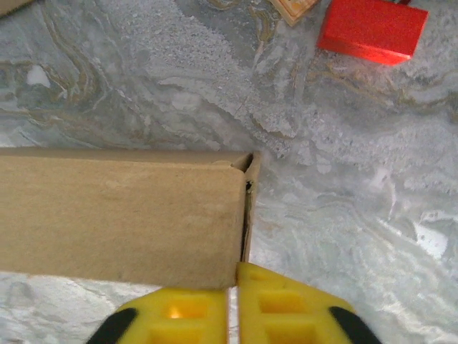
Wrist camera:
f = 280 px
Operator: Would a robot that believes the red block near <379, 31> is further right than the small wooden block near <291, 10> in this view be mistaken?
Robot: No.
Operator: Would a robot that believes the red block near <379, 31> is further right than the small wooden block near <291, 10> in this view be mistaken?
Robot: No.
